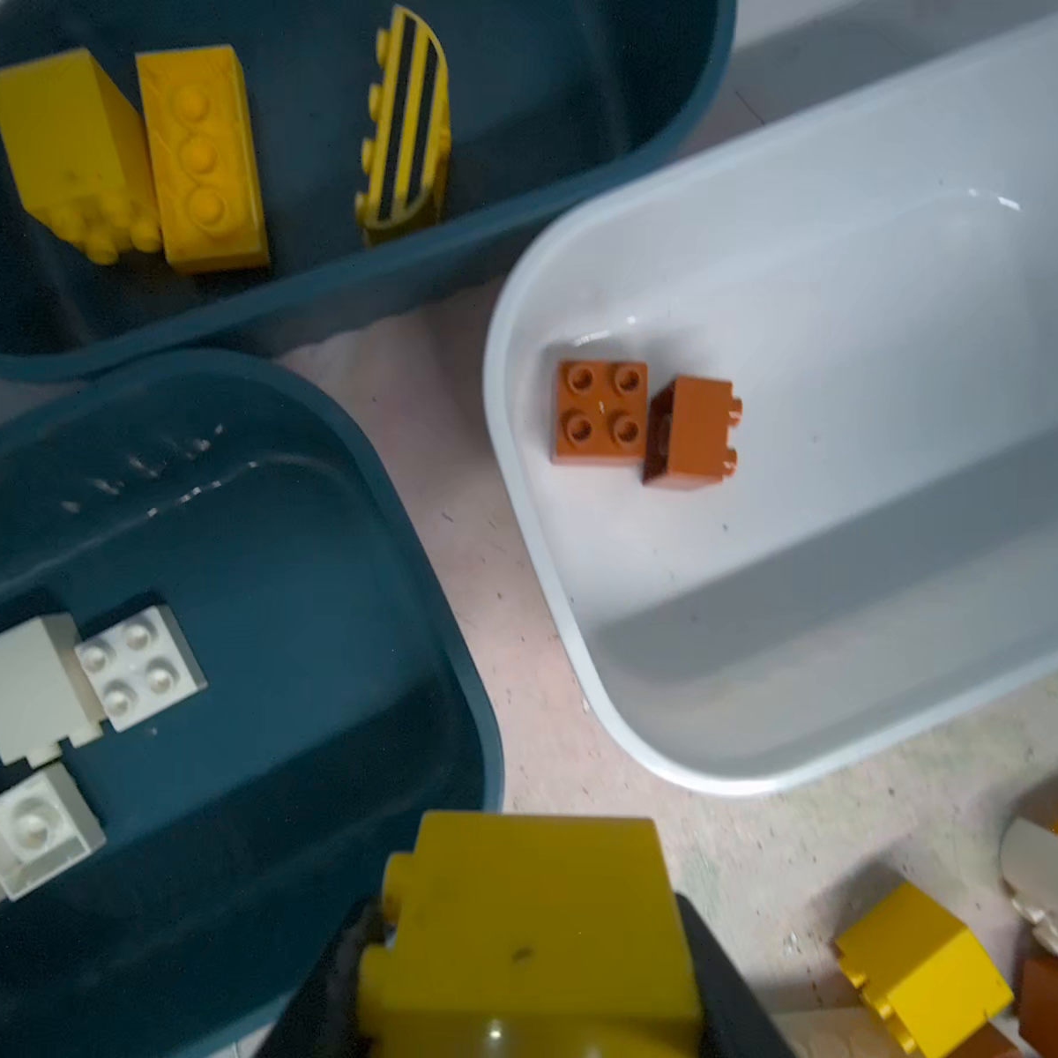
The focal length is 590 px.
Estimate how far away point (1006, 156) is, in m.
0.203
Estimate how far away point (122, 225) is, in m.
0.196
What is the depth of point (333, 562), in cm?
22.1
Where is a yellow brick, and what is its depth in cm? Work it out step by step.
Location: (195, 97)
Edges: (153, 166), (254, 153)
Size in pixels = √((254 − 153)² + (166 − 153)²) = 102 px
Physical size ≈ 3.3 cm
Depth = focal length × physical size / size in pixels = 590 × 3.3 / 102 = 19.1 cm
